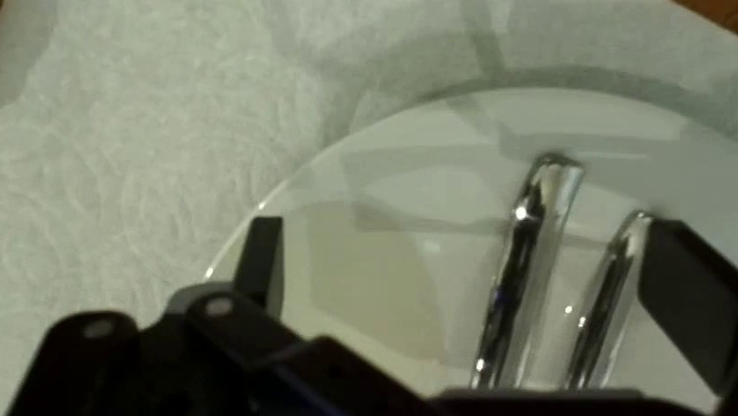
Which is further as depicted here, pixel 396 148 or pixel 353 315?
pixel 353 315

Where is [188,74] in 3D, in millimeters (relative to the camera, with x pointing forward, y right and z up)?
(210, -58, 43)

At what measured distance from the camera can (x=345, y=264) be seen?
0.702ft

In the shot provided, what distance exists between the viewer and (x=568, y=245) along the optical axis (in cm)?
21.8

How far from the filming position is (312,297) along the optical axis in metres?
0.215

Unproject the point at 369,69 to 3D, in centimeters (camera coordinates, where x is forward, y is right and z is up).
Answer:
(21.1, 0.0, 4.4)

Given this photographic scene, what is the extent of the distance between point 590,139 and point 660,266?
0.056 m

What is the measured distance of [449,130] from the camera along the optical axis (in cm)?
19.8

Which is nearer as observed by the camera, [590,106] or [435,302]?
[590,106]

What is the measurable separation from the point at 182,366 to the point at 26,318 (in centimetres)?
14.1

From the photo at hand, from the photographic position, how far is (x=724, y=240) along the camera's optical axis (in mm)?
213

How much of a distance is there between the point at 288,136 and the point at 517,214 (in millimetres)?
77

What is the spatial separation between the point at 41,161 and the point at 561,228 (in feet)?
0.557

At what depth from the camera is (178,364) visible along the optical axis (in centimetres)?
11.1

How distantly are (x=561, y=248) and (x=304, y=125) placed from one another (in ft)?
0.299

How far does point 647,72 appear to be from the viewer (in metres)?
0.213

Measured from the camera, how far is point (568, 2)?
20.9 centimetres

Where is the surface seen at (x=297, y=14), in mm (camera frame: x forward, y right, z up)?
(207, -23, 61)

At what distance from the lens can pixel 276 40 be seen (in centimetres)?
20.8

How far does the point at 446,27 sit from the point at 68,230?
14.0 centimetres
